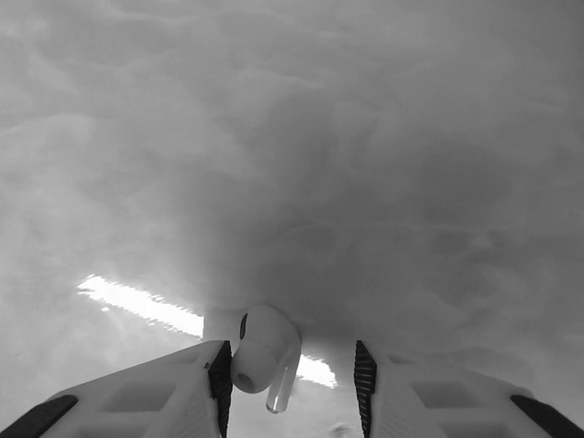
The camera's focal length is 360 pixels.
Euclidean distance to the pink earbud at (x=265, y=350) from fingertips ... 0.8cm.
